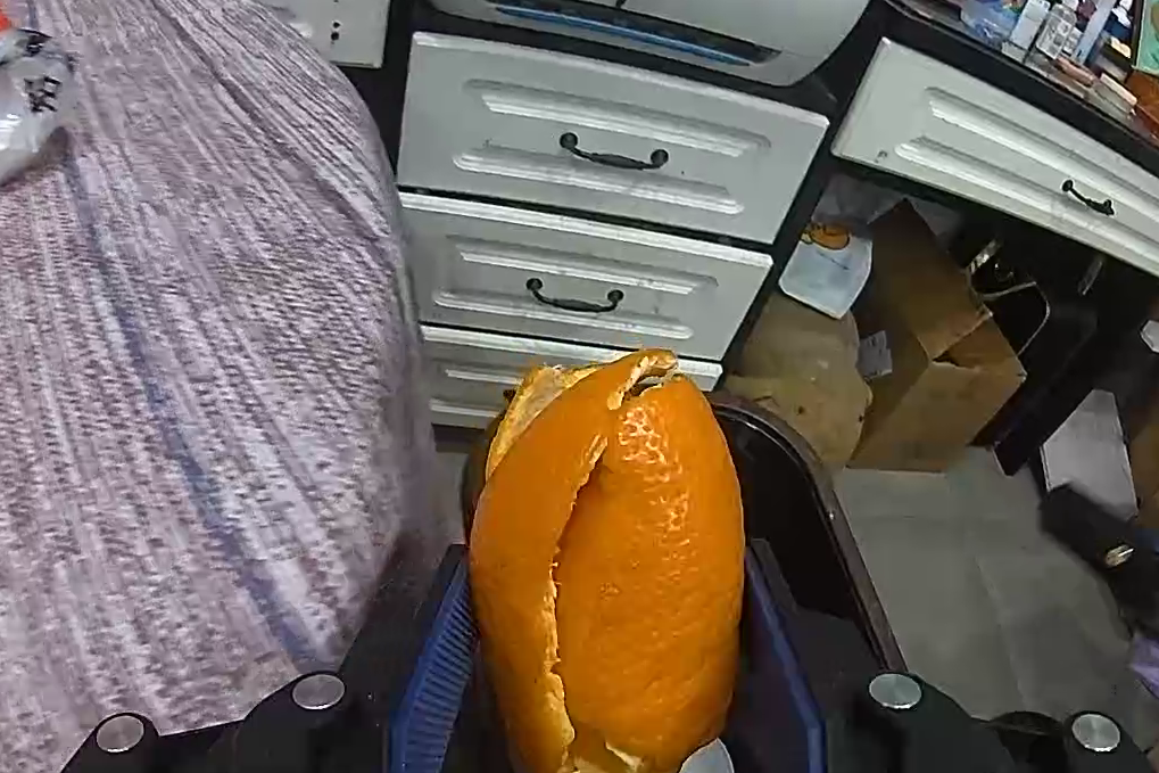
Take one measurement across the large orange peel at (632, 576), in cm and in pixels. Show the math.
True size ≈ 4.1 cm
Edge pixels: (474, 594), (742, 565)
Size in pixels = √((742 − 474)² + (594 − 565)²) = 270 px
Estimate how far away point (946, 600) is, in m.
1.038
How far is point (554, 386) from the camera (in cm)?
12.3
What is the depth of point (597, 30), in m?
0.575
